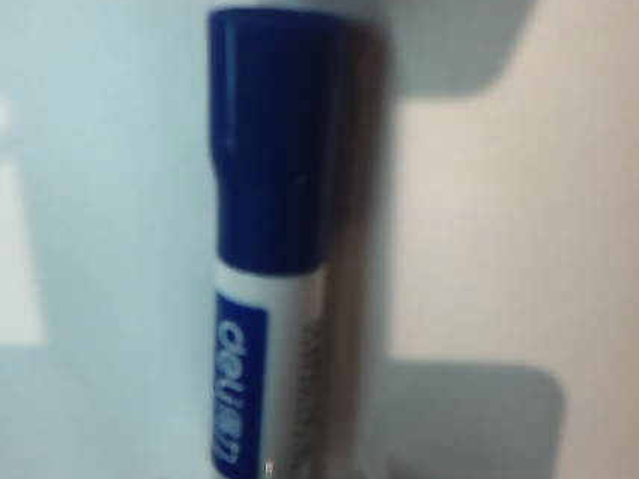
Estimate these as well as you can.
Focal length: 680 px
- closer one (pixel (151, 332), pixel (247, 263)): Pixel (247, 263)
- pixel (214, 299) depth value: 10.3 cm
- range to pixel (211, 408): 11.1 cm
